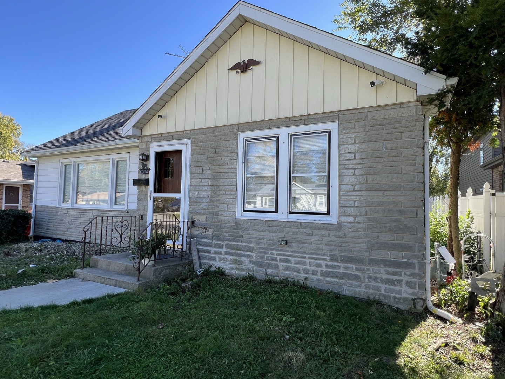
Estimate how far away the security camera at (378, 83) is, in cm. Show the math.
Endpoints: (369, 84), (385, 81)
Actual span ≈ 22.9 cm
Span in pixels = √((385 - 369)² + (84 - 81)²) = 16 px
Focal length ≈ 300 px
Distance from the camera = focal length × actual span / span in pixels = 300 × 22.9 / 16 = 429.4 cm
